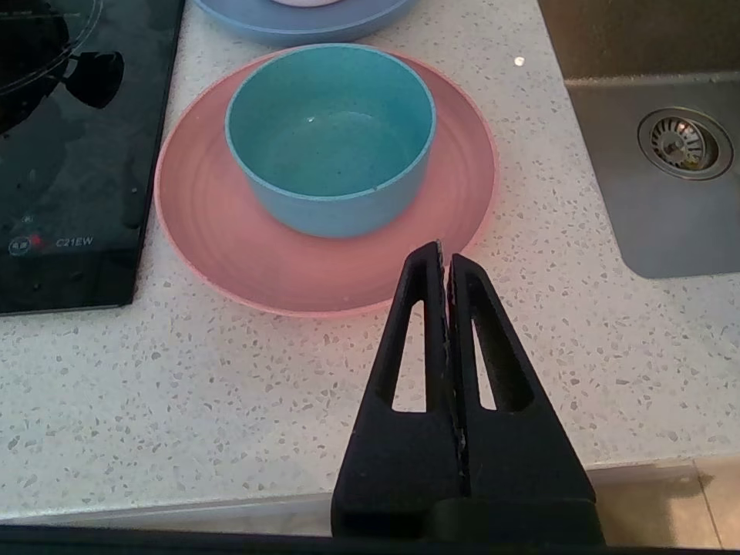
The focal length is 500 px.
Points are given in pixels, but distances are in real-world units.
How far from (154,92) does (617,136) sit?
1.740ft

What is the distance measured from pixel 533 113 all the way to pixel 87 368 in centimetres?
34.2

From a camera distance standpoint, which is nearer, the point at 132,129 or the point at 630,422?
the point at 630,422

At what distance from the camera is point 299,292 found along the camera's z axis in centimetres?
29.8

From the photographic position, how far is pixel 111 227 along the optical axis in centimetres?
33.0

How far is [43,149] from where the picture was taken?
14.24 inches

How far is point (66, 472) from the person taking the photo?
269 millimetres

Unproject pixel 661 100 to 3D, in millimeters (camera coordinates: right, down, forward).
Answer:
(386, -234, 644)

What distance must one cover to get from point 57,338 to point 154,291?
61mm

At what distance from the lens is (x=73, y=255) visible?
323 mm

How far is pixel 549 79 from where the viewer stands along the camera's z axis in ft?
1.255

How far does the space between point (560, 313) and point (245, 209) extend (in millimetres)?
206

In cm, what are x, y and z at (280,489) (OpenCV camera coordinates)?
(-4.7, 11.1, 26.1)

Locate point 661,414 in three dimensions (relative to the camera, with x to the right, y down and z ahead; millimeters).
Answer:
(160, 75, 265)

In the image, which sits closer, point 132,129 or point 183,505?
point 183,505

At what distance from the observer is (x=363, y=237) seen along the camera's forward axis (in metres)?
0.310

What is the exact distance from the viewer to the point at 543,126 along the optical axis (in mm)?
360

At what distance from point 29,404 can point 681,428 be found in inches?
14.30

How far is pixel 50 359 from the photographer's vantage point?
0.978 feet

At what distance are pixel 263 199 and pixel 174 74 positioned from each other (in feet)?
0.602
